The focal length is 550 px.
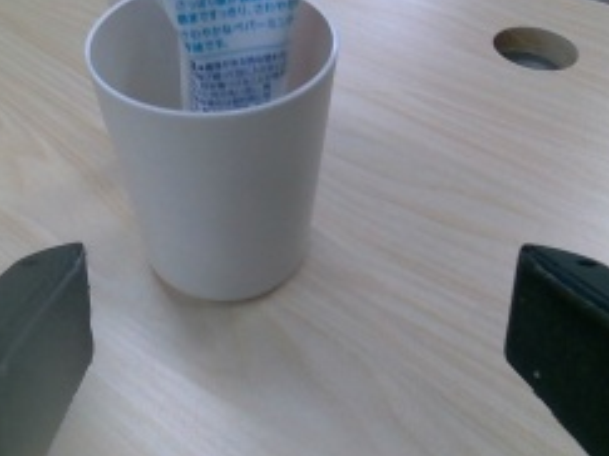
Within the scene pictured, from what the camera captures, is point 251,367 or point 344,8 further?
point 344,8

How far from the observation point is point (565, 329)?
85mm

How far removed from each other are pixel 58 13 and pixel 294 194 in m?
0.279

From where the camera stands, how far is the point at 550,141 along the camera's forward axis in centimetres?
29.2

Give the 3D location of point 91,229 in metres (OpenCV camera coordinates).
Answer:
(-0.096, 0.001, 0.237)

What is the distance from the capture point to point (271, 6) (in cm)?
13.7

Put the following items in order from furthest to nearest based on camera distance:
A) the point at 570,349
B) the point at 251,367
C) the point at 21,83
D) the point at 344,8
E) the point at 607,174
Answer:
the point at 344,8 > the point at 21,83 > the point at 607,174 > the point at 251,367 > the point at 570,349

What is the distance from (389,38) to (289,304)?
0.684ft

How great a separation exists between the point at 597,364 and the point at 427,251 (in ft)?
0.528

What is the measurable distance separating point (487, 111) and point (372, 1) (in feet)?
0.429

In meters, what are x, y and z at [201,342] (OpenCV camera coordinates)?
(-0.039, 0.044, 0.204)

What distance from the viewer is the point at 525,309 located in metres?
0.094

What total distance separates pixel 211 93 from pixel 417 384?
0.411 ft

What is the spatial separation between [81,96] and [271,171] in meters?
0.191

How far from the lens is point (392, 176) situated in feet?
0.882

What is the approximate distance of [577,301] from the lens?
83 mm

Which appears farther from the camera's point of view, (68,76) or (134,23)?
(68,76)

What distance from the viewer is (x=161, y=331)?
0.206m

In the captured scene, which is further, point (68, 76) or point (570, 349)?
point (68, 76)

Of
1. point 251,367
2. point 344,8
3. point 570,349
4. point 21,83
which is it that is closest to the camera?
point 570,349

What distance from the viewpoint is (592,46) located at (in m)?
0.353

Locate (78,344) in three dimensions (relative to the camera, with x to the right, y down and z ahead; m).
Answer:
(-0.037, 0.019, 0.087)

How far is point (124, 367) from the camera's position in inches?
7.66
